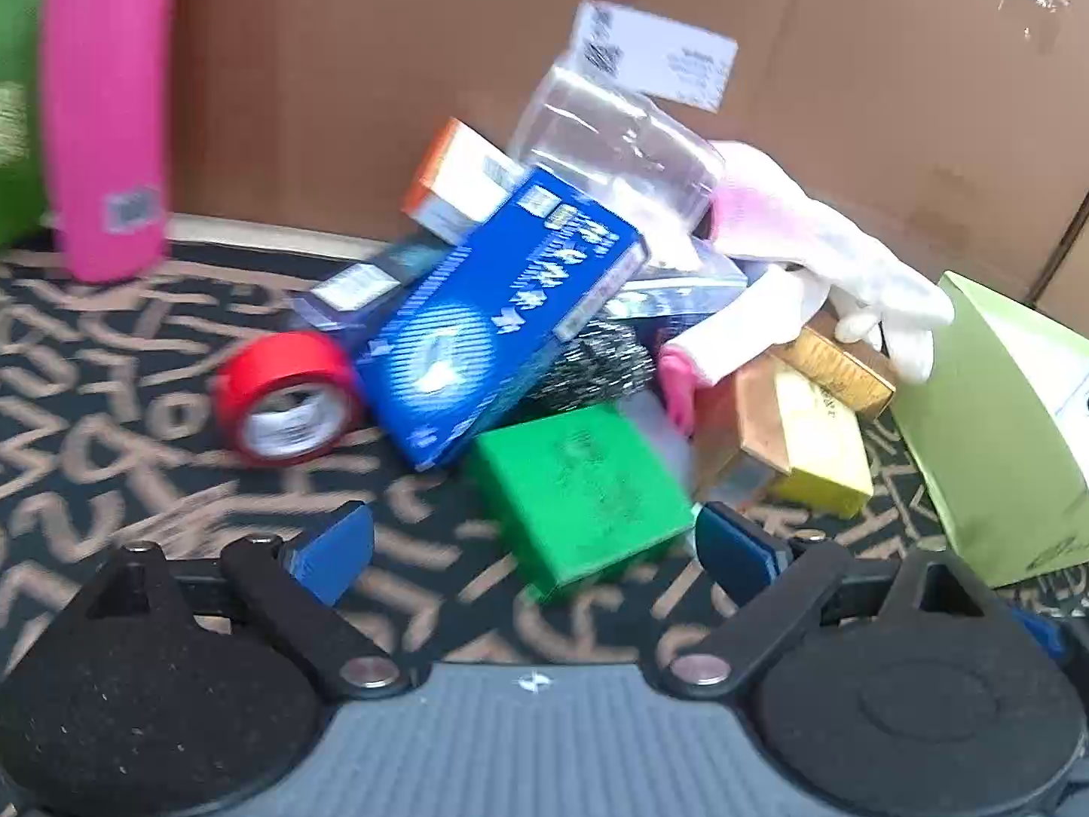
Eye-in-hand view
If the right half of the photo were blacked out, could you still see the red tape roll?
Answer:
Yes
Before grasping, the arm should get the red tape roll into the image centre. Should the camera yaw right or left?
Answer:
Left
